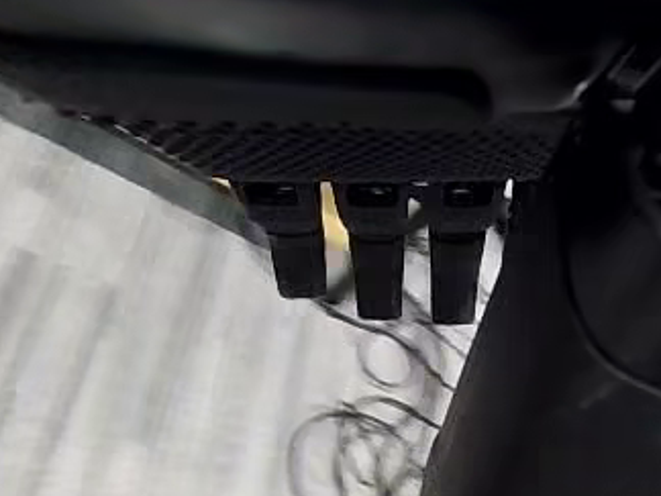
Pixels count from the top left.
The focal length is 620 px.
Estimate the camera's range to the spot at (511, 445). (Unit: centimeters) Approximately 7 cm.
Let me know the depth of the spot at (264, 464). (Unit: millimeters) Estimated at 782 mm.
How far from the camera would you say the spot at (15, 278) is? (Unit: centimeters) 75 cm or so.
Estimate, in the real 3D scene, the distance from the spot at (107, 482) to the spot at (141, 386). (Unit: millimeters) My estimate is 113 mm.
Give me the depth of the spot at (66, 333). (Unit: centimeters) The spot at (66, 333) sits about 75 cm away.
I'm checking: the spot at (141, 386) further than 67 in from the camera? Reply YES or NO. NO
